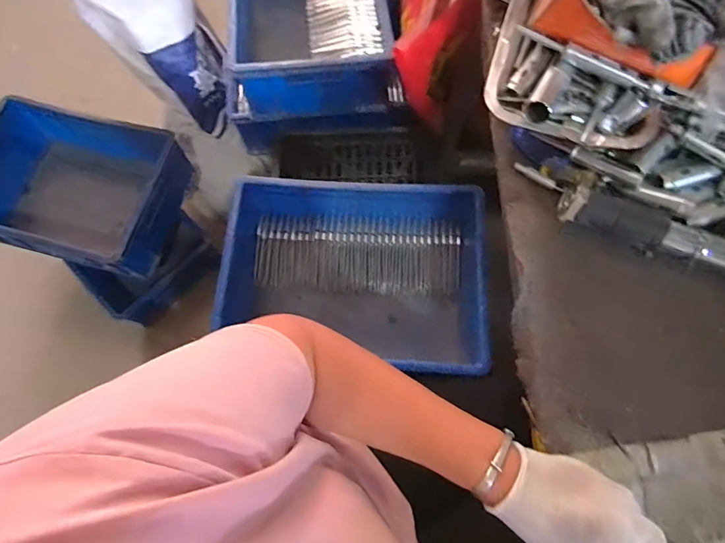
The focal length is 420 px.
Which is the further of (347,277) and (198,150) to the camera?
(198,150)

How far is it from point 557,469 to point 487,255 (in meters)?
0.353

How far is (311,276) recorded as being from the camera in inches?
30.53

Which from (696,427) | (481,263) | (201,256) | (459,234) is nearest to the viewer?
(696,427)

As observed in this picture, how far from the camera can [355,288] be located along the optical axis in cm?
76.9

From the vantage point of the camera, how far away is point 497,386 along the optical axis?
60.2 cm

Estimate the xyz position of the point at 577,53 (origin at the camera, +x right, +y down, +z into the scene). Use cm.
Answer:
(23.2, -23.6, 45.6)

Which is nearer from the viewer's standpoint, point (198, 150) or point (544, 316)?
point (544, 316)

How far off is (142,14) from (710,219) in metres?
0.910

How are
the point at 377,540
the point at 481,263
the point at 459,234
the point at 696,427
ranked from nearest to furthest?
the point at 377,540, the point at 696,427, the point at 481,263, the point at 459,234

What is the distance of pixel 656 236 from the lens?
45.3 cm

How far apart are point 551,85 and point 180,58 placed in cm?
68.7

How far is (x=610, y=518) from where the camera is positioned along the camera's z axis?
326 mm

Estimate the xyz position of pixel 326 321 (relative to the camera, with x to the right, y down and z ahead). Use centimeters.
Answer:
(-6.6, 9.1, 77.6)

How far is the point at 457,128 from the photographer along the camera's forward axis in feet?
2.927

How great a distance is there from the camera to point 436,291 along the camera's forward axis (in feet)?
2.486

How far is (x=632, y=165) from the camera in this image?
47.1cm

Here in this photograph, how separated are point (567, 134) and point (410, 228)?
33.1 centimetres

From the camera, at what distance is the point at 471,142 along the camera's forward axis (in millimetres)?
881

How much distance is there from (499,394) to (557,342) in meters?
0.200

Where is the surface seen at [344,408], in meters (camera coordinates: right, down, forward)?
(-0.016, 0.121, 0.373)

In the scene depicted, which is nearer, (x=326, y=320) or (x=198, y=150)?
(x=326, y=320)

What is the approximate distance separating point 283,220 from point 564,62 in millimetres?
494
